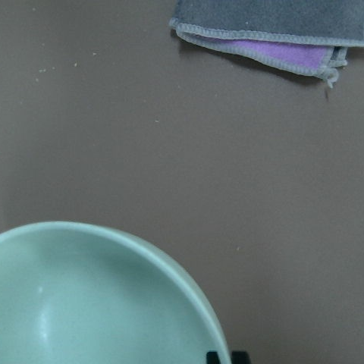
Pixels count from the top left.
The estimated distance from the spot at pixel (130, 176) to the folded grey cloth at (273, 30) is 5.6 in.
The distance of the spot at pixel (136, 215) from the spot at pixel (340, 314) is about 6.2 in.
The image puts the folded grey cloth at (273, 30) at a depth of 9.2 in.
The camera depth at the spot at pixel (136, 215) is 10.3 in.
